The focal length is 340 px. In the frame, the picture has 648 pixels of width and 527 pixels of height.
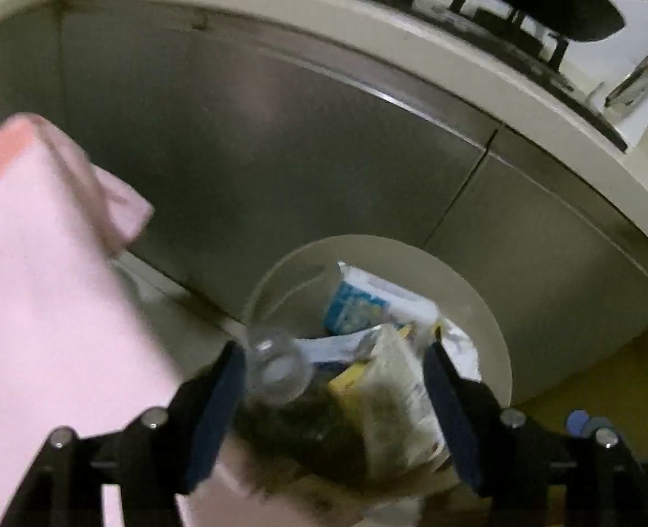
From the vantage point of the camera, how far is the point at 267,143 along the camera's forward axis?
420mm

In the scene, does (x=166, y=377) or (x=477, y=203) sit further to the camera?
(x=477, y=203)

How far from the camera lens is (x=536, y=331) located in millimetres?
435

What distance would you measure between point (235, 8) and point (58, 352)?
371 mm

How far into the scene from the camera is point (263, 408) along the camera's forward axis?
0.666 ft

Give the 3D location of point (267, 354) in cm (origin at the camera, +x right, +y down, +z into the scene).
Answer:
(-3.5, 5.6, 20.9)

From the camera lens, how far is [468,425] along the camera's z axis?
0.077 m

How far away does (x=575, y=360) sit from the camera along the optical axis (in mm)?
437

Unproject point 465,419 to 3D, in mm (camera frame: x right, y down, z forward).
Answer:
(37, 41, 79)

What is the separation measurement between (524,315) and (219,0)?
0.567 meters

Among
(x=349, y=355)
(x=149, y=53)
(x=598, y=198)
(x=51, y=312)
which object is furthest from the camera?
(x=149, y=53)

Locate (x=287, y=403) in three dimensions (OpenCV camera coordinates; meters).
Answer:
(-0.023, 0.087, 0.202)

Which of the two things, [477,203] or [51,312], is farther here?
[477,203]

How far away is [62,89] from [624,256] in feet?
3.267

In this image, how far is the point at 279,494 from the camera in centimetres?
13.2

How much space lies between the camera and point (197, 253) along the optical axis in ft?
2.189

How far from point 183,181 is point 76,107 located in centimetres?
32.9

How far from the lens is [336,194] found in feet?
1.408

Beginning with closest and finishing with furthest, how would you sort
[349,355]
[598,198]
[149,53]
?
[349,355] < [598,198] < [149,53]

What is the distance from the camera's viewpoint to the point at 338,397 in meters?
0.232

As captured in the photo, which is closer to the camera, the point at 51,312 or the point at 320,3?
the point at 51,312

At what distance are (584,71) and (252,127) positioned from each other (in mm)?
735

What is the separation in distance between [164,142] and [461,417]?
55.5cm
